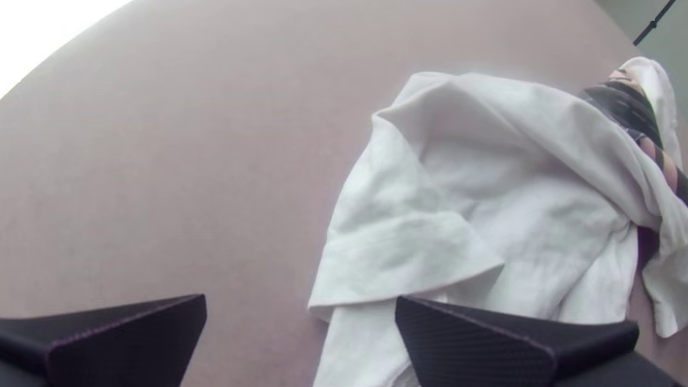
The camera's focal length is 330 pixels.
The surface at column 235, row 188 — depth?
The distance from the camera to the surface at column 235, row 188 comes out to 0.164 metres.
Can you estimate how far the surface at column 364, row 251 is from the surface at column 455, row 60?
The estimated distance from the surface at column 364, row 251 to the surface at column 455, row 60 is 0.174 metres.
Of the two, the surface at column 125, row 221 and the surface at column 494, row 323, which one is farther back?
Between the surface at column 494, row 323 and the surface at column 125, row 221, the one that lies farther from the camera is the surface at column 125, row 221.
Judging from the image, how far is the surface at column 235, row 188 from the surface at column 494, row 323?
The direct distance between the surface at column 235, row 188 and the surface at column 494, row 323 works out to 0.139 metres.
Find out if the surface at column 332, row 38 is farther than 0.4 metres from the camera
Write 1 for yes and 0 for no.
0
